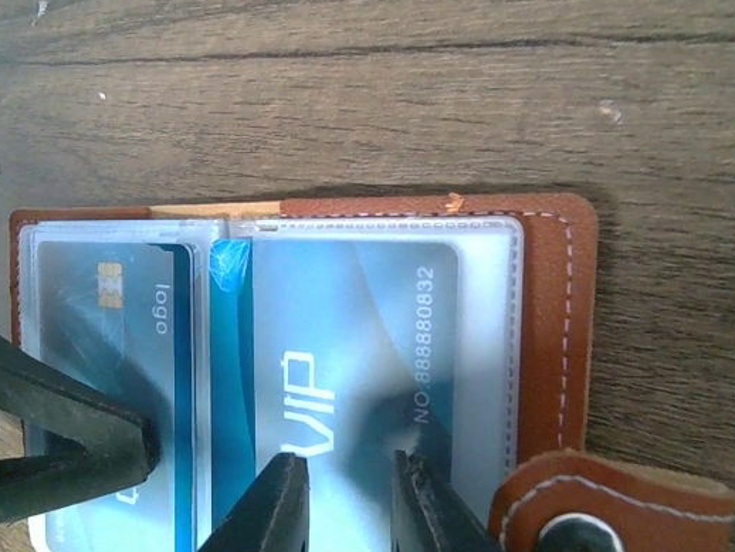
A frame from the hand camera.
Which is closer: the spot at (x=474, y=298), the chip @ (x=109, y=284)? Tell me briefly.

The spot at (x=474, y=298) sits closer.

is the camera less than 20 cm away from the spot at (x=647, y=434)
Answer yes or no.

yes

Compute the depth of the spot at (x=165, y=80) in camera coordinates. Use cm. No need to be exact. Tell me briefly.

Approximately 14 cm.

